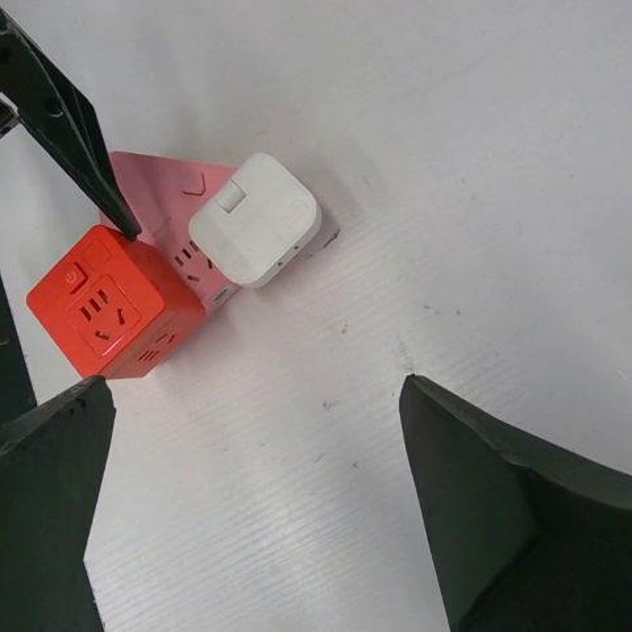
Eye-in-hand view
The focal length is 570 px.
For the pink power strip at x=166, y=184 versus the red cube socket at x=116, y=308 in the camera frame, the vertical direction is up.
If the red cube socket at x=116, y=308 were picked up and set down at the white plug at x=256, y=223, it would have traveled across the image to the right.
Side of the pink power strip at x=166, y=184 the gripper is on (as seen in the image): right
